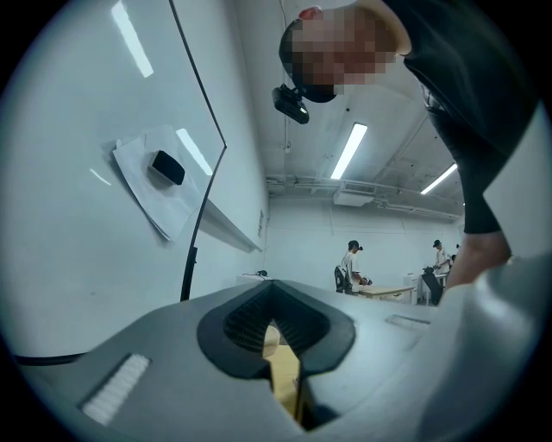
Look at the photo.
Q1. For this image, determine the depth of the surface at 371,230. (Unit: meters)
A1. 3.26

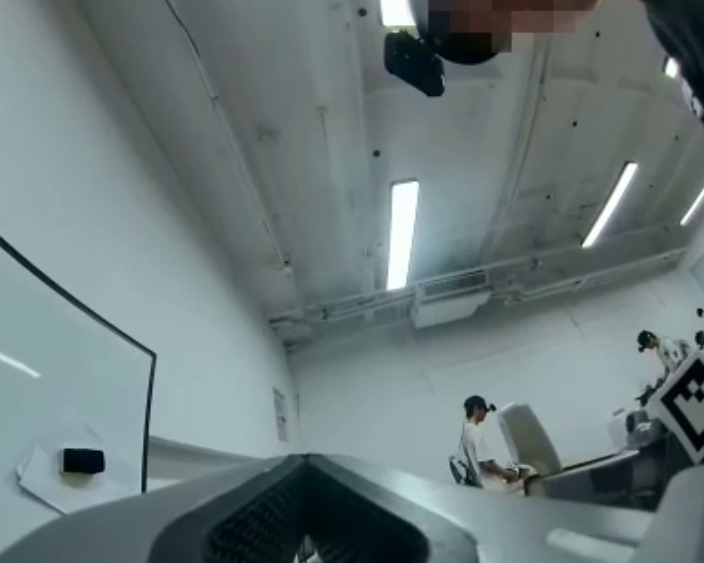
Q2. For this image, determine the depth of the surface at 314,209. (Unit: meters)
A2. 2.52

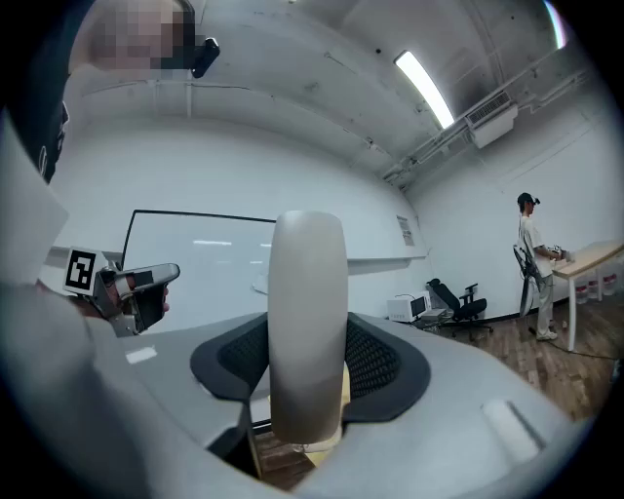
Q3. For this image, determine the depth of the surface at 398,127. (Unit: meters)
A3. 1.74

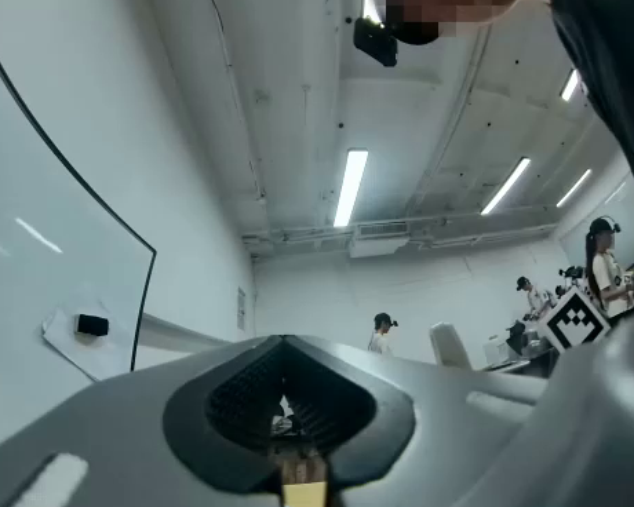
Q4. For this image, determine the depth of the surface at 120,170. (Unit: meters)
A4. 0.68

